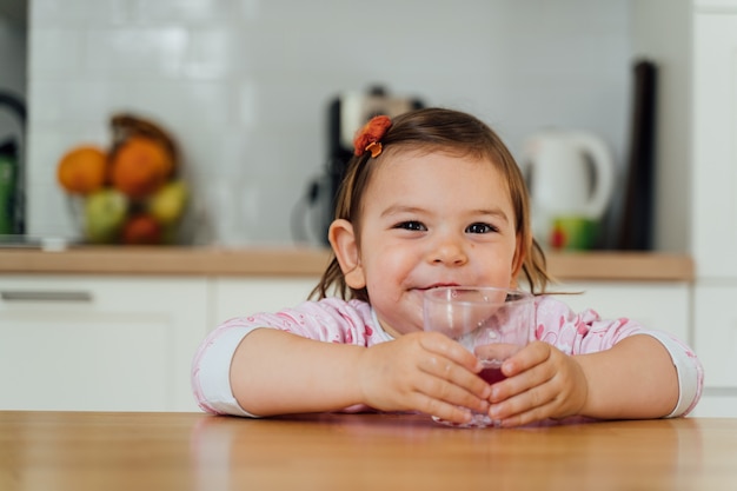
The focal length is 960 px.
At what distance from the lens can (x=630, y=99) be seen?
2615 millimetres

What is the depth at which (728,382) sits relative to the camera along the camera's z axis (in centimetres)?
203

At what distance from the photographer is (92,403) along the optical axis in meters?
2.02

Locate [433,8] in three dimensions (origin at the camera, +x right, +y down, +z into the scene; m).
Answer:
(0.18, -0.65, 2.65)

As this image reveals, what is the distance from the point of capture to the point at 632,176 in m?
2.41

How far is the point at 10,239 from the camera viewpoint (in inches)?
88.2

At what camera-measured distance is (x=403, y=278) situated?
1025mm

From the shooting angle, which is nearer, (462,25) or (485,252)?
(485,252)

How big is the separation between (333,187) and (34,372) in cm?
80

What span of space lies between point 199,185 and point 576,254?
3.54 ft

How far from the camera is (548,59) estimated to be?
2654 millimetres

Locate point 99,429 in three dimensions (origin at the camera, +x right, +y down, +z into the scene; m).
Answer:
(-0.19, 0.13, 0.67)

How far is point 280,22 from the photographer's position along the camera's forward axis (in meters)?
2.63

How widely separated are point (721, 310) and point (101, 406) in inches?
52.0

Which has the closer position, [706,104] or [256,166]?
[706,104]

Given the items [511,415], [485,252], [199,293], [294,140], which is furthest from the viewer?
[294,140]

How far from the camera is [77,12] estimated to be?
260 cm

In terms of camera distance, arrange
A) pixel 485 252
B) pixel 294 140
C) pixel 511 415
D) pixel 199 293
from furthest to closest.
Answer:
pixel 294 140 → pixel 199 293 → pixel 485 252 → pixel 511 415

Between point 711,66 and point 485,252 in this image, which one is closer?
point 485,252

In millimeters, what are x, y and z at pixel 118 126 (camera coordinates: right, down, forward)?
(-644, -306, 2475)

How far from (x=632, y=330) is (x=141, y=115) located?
1884 millimetres

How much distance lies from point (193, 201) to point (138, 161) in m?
0.31

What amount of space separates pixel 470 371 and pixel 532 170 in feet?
5.66
